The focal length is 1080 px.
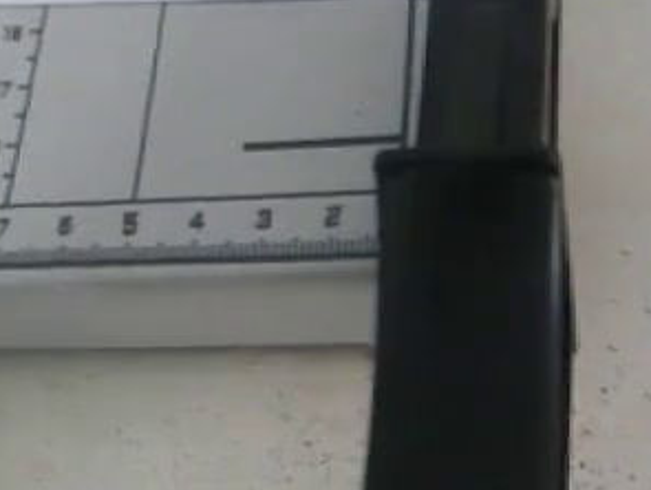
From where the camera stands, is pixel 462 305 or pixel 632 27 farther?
pixel 632 27

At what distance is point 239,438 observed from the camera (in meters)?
0.183

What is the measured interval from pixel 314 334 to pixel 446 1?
6.2cm

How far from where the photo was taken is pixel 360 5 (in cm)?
16.4

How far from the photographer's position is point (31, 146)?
0.171m

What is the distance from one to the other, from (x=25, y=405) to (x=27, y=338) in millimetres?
16

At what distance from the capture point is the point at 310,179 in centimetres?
15.5

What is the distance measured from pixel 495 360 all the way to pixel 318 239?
56 mm

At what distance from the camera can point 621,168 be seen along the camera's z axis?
7.18 inches

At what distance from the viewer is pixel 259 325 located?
17.1 cm

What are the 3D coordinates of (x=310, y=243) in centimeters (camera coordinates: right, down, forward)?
(-0.2, 0.0, 15.1)

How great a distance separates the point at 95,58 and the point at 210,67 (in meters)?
0.019

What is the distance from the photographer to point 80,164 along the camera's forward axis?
16.7cm

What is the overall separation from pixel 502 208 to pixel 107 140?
80 mm

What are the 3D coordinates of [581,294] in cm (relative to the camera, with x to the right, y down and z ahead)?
(4.2, 0.8, 17.6)

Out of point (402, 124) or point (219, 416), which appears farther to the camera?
point (219, 416)

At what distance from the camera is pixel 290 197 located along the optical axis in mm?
155

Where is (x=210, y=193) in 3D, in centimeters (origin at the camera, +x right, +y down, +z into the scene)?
(-1.6, -0.7, 15.8)

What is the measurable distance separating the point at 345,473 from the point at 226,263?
4.4 cm

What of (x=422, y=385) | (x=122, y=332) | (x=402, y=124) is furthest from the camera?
(x=122, y=332)

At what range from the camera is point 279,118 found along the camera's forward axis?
6.32 inches

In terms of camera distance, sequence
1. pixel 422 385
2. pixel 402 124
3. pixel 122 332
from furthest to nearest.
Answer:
pixel 122 332 → pixel 402 124 → pixel 422 385

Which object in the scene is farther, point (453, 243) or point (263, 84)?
point (263, 84)
